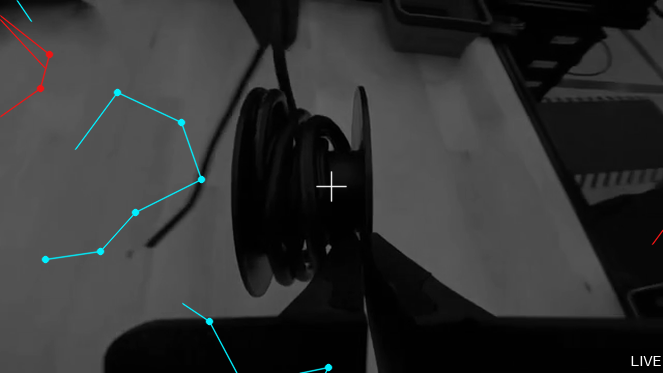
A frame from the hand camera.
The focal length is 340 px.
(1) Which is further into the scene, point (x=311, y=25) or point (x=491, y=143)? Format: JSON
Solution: {"estimate": "point (x=311, y=25)"}
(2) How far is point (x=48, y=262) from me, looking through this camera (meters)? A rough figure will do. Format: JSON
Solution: {"estimate_m": 0.23}
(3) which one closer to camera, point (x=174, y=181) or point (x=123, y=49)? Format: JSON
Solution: {"estimate": "point (x=174, y=181)"}
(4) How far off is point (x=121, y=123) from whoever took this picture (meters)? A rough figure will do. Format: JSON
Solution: {"estimate_m": 0.30}
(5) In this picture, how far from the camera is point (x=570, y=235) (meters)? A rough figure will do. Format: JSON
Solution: {"estimate_m": 0.31}
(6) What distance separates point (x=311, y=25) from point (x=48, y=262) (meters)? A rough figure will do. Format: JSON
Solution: {"estimate_m": 0.36}
